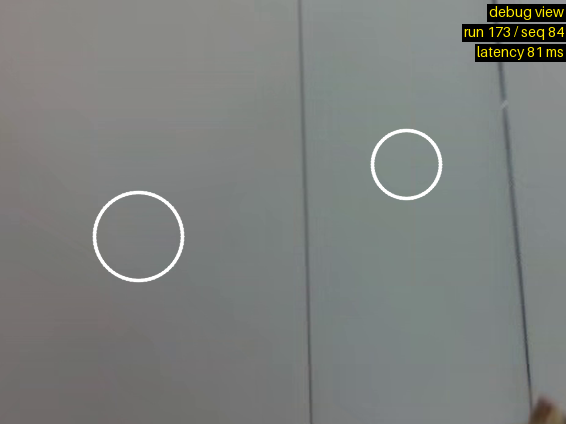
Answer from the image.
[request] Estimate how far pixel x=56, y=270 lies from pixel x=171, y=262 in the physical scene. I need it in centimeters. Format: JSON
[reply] {"answer_cm": 10.1}
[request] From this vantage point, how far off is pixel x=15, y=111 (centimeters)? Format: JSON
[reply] {"answer_cm": 50.4}
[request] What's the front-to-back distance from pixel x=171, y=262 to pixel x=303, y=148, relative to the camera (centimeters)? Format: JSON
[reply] {"answer_cm": 14.4}
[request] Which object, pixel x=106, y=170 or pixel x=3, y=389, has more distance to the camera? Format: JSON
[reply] {"answer": "pixel x=106, y=170"}
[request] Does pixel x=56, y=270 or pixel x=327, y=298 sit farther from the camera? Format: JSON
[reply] {"answer": "pixel x=327, y=298"}
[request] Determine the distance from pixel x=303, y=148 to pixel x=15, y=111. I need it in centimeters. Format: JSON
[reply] {"answer_cm": 30.5}
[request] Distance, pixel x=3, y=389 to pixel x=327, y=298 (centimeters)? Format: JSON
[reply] {"answer_cm": 33.5}
